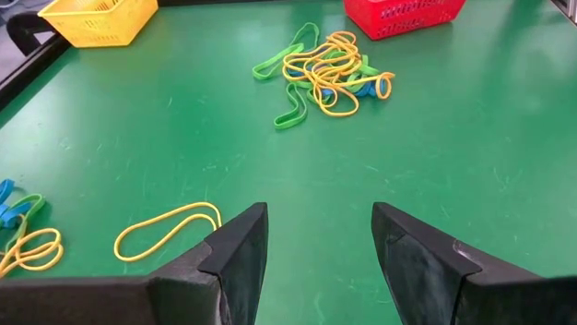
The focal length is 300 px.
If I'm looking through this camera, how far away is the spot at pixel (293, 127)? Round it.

12 inches

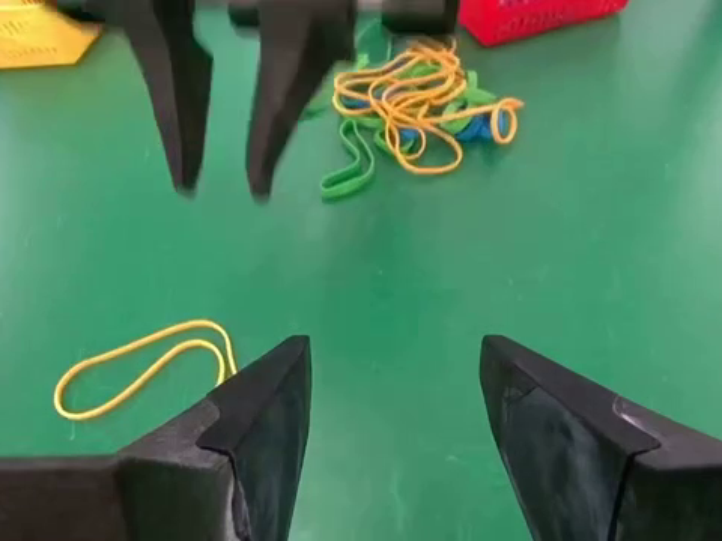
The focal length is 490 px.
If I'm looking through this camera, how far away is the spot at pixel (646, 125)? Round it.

12 inches

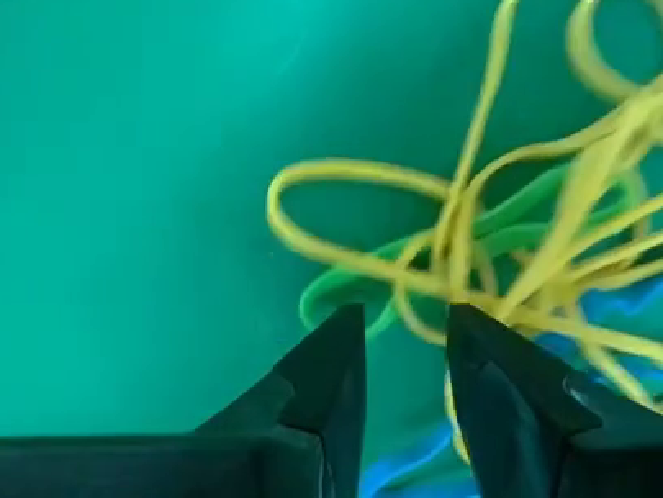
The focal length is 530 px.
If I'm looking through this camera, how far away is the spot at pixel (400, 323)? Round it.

5 inches

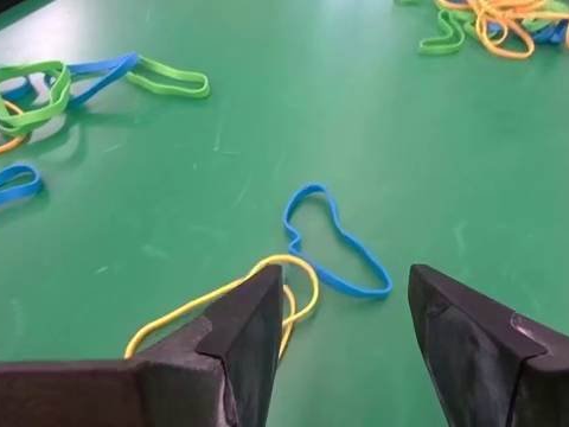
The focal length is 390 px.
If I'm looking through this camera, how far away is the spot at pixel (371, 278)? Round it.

7 inches

